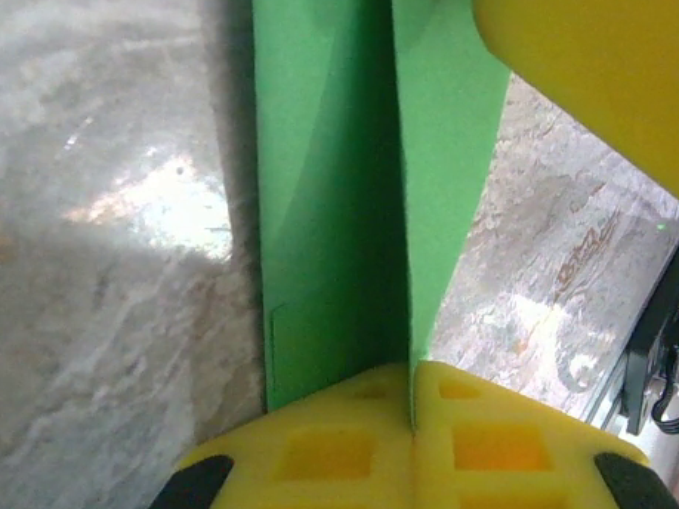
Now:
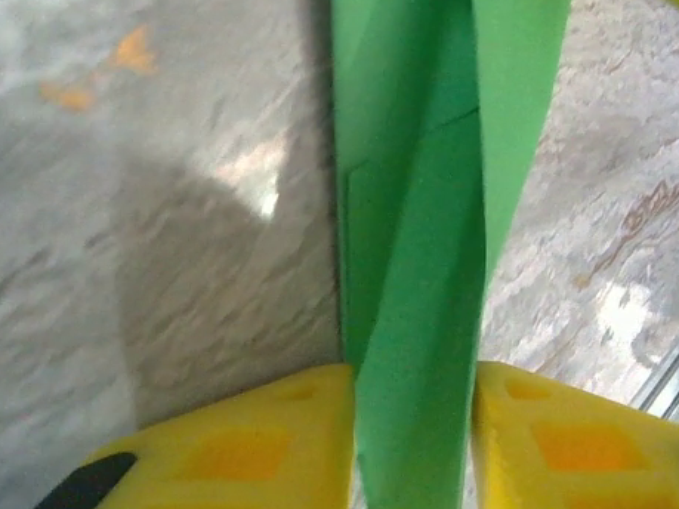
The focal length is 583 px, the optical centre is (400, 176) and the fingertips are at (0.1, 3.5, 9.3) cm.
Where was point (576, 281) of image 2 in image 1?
[515, 348]
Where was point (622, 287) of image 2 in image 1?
[556, 339]
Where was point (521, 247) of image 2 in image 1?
[461, 331]
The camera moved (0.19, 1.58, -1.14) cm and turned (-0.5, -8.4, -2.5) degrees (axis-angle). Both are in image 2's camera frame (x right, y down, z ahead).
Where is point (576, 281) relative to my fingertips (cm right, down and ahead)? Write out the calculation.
In image 1: (515, 348)
Lens distortion: small
With the camera's turn undone = (515, 348) rotated by (0.5, 8.4, 2.5) degrees = (599, 356)
Disparity in y = 356 - 281 = 75 px
Pixels from centre = 356 - 176 = 180 px
Depth = (focal length * move down - pixels from centre * move ahead) / disparity = (583 * 1.58 - 180 * (-1.14)) / 75 = (921.14 - (-205.2)) / 75 = 1126.34 / 75 = 15.0 cm
Right of the camera = (x - centre x) * depth / focal length = (576 - 400) * 15.0 / 583 = 4.5 cm
Down from the camera = (y - centre y) * depth / focal length = (281 - 176) * 15.0 / 583 = 2.7 cm
From the fingertips = (right, down, depth) - fingertips = (4.5, 2.7, 15.0) - (0.1, 3.5, 9.3) = (4.4, -0.8, 5.7) cm
Between the fingers? no
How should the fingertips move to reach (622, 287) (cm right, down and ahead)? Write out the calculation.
In image 1: (556, 339)
Lens distortion: small
With the camera's turn undone = (556, 339) rotated by (0.5, 8.4, 2.5) degrees = (644, 351)
Disparity in y = 351 - 287 = 64 px
Pixels from centre = 351 - 176 = 175 px
Depth = (focal length * move down - pixels from centre * move ahead) / disparity = (583 * 1.58 - 175 * (-1.14)) / 64 = (921.14 - (-199.5)) / 64 = 1120.64 / 64 = 17.5 cm
Right of the camera = (x - centre x) * depth / focal length = (622 - 400) * 17.5 / 583 = 6.7 cm
Down from the camera = (y - centre y) * depth / focal length = (287 - 176) * 17.5 / 583 = 3.3 cm
From the fingertips = (right, down, depth) - fingertips = (6.7, 3.3, 17.5) - (0.1, 3.5, 9.3) = (6.6, -0.2, 8.2) cm
Between the fingers? no
